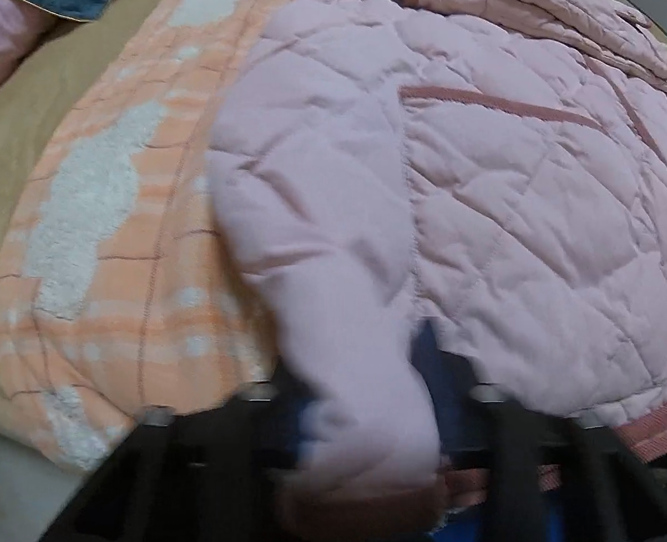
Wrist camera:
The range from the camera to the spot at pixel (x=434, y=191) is 13.1 centimeters.
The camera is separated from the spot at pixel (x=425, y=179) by 13.3 centimeters.
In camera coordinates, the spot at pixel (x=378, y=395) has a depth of 8.4 centimeters.
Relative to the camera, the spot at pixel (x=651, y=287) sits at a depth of 11.5 centimeters.
